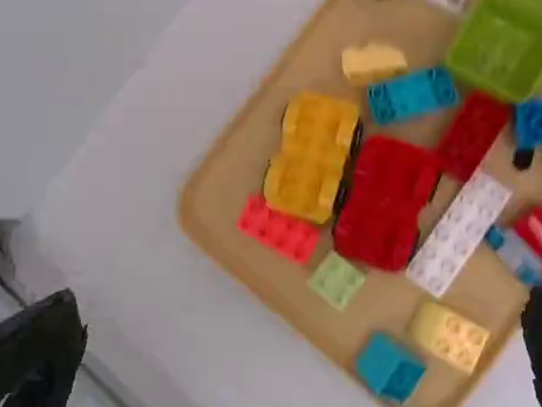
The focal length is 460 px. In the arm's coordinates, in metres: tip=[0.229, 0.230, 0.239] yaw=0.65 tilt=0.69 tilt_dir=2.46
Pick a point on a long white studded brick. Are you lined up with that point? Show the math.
Long white studded brick: at (459, 232)
Where the gripper would land if lowered vertically: (369, 265)
Gap right in the image ≈ 0.067 m
Gap up in the image ≈ 0.023 m
Image right, in the arm's axes = (cos(yaw), sin(yaw)) = (cos(0.65), sin(0.65)) = (0.796, 0.605)
Image up, in the arm's axes = (-sin(yaw), cos(yaw)) = (-0.605, 0.796)
Move = gap right * image right + gap up * image up = 0.067 * (0.796, 0.605) + 0.023 * (-0.605, 0.796) = (0.039, 0.059) m
Target = tip + move = (0.229, 0.230) + (0.039, 0.059) = (0.268, 0.289) m
Length of the move = sqrt(0.039^2 + 0.059^2) = 0.071 m
Lined up (within 0.02 m)? 0.071 >= 0.02, so no
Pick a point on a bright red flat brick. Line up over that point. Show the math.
Bright red flat brick: at (278, 230)
Where the gripper would land if lowered vertically: (369, 265)
Gap right in the image ≈ -0.071 m
Gap up in the image ≈ 0.027 m
Image right, in the arm's axes = (cos(yaw), sin(yaw)) = (cos(0.65), sin(0.65)) = (0.796, 0.605)
Image up, in the arm's axes = (-sin(yaw), cos(yaw)) = (-0.605, 0.796)
Move = gap right * image right + gap up * image up = -0.071 * (0.796, 0.605) + 0.027 * (-0.605, 0.796) = (-0.073, -0.021) m
Target = tip + move = (0.229, 0.230) + (-0.073, -0.021) = (0.156, 0.209) m
Length of the move = sqrt((-0.073)^2 + (-0.021)^2) = 0.076 m
Lined up to begin with (within 0.02 m)? 0.076 >= 0.02, so no
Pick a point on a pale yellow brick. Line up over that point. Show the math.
Pale yellow brick: at (447, 336)
Where the gripper would land if lowered vertically: (369, 265)
Gap right in the image ≈ 0.054 m
Gap up in the image ≈ -0.050 m
Image right, in the arm's axes = (cos(yaw), sin(yaw)) = (cos(0.65), sin(0.65)) = (0.796, 0.605)
Image up, in the arm's axes = (-sin(yaw), cos(yaw)) = (-0.605, 0.796)
Move = gap right * image right + gap up * image up = 0.054 * (0.796, 0.605) + (-0.050) * (-0.605, 0.796) = (0.073, -0.007) m
Target = tip + move = (0.229, 0.230) + (0.073, -0.007) = (0.302, 0.223) m
Length of the move = sqrt(0.073^2 + (-0.007)^2) = 0.073 m
Lined up to begin with (within 0.02 m)? 0.073 >= 0.02, so no
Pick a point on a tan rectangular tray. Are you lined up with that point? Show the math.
Tan rectangular tray: at (248, 157)
Where the gripper would land if lowered vertically: (369, 265)
Gap right in the image ≈ -0.100 m
Gap up in the image ≈ 0.088 m
Image right, in the arm's axes = (cos(yaw), sin(yaw)) = (cos(0.65), sin(0.65)) = (0.796, 0.605)
Image up, in the arm's axes = (-sin(yaw), cos(yaw)) = (-0.605, 0.796)
Move = gap right * image right + gap up * image up = -0.100 * (0.796, 0.605) + 0.088 * (-0.605, 0.796) = (-0.133, 0.010) m
Target = tip + move = (0.229, 0.230) + (-0.133, 0.010) = (0.096, 0.240) m
Length of the move = sqrt((-0.133)^2 + 0.010^2) = 0.133 m
Lined up (within 0.02 m)? 0.133 >= 0.02, so no
